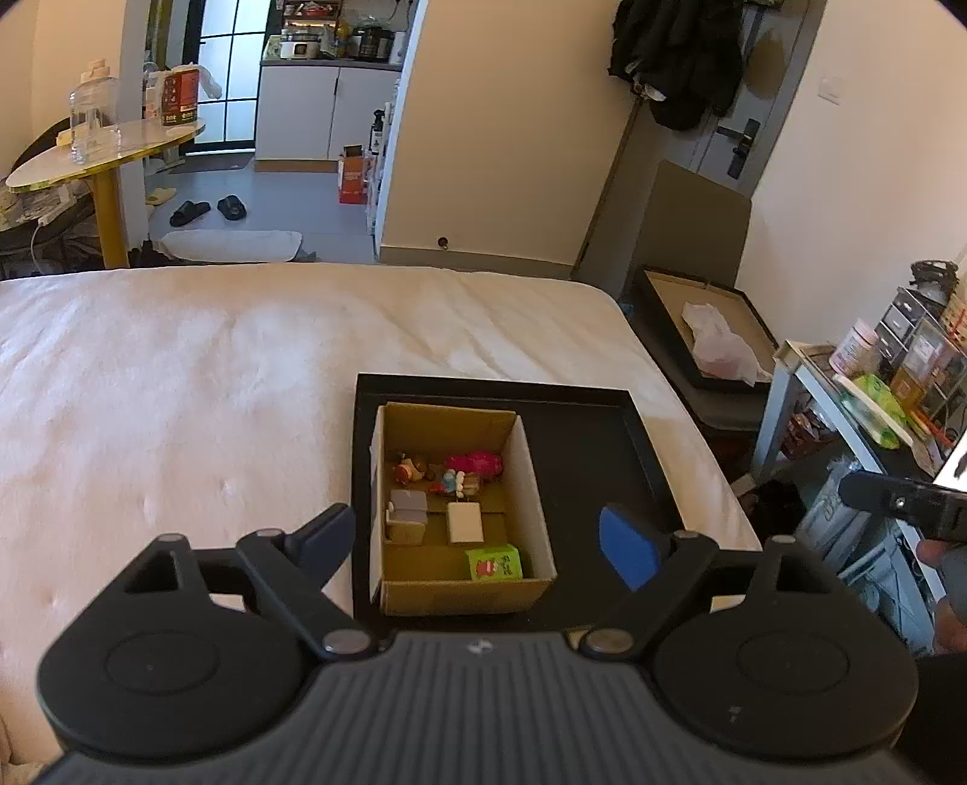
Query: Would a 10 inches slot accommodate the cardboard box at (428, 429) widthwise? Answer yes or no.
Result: yes
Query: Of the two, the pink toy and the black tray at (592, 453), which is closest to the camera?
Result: the pink toy
